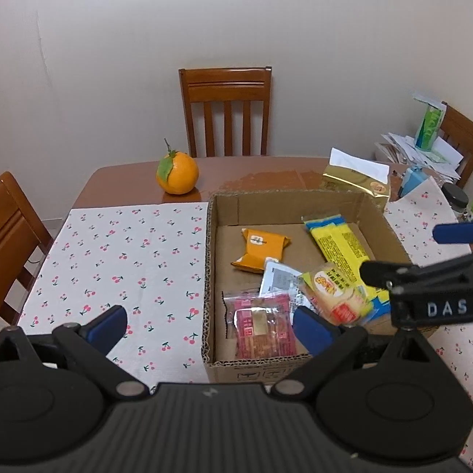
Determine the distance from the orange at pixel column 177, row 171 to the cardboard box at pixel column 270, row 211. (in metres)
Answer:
0.184 m
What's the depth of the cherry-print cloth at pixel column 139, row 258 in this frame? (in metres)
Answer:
0.403 m
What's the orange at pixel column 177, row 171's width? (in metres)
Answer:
0.077 m
